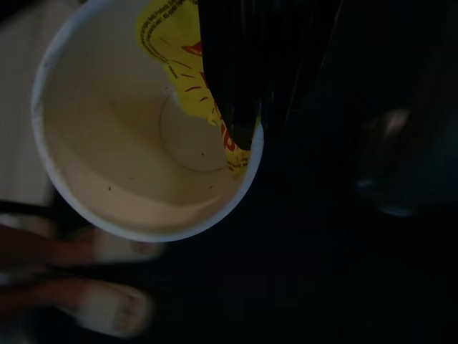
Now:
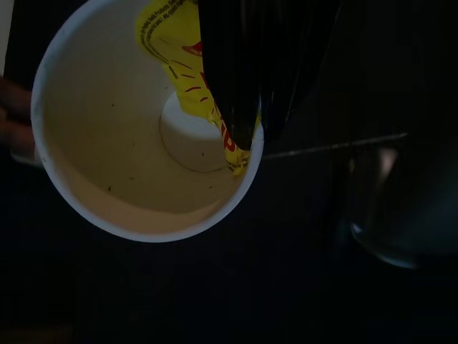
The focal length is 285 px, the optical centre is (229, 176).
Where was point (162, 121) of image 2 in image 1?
moved
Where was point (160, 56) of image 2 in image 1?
on the gripper
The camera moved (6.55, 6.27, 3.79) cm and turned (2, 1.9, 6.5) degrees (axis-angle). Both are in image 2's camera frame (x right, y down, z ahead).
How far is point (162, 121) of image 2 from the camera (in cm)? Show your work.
Match in image 1: it moved, so can't triangulate
Depth ≈ 17.8 cm
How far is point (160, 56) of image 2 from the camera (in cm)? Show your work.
Match in image 1: it moves with the camera, so can't triangulate
Depth ≈ 11.4 cm
